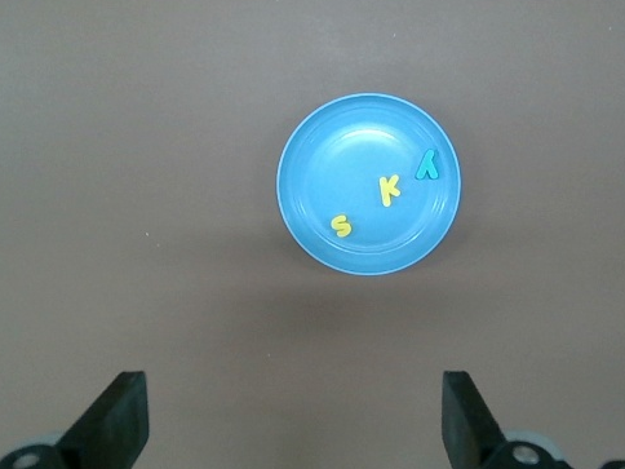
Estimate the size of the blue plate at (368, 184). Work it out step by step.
Real span ≈ 19.6 cm
Edges: (304, 249), (433, 120)
Span in the image = √((433 - 304)² + (249 - 120)²) = 182 px
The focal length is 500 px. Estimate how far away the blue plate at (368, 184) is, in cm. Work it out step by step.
Distance from the camera = focal length · real span / span in the image = 500 · 19.6 / 182 = 53.8 cm
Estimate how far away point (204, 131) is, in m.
0.562
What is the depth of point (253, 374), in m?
0.595
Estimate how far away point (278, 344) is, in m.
0.590
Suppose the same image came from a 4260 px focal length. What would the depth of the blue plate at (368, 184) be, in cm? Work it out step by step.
Distance from the camera = focal length · real span / span in the image = 4260 · 19.6 / 182 = 458.8 cm
